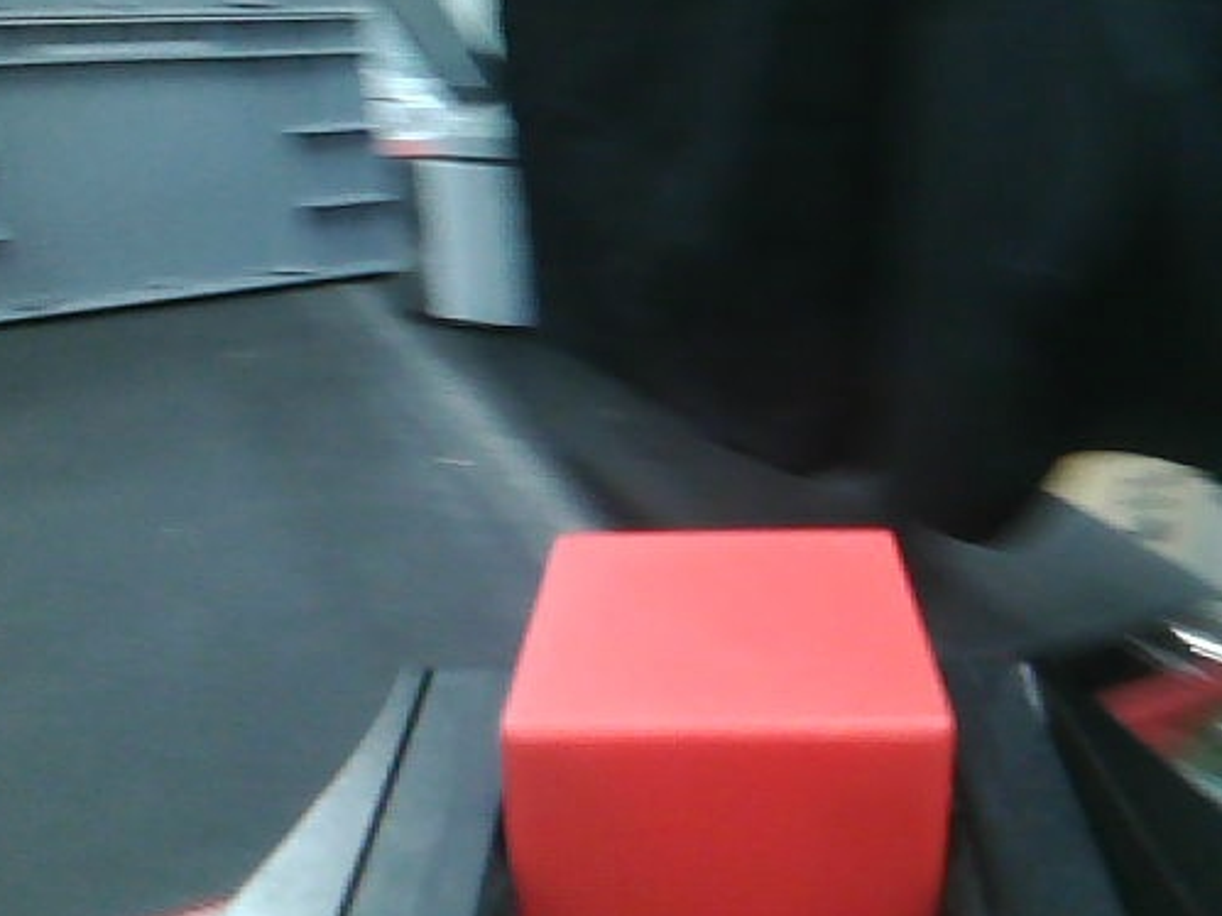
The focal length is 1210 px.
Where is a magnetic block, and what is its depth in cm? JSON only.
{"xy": [726, 731], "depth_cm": 8.3}
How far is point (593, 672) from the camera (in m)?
0.089
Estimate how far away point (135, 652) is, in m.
0.568
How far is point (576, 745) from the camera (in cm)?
8.3
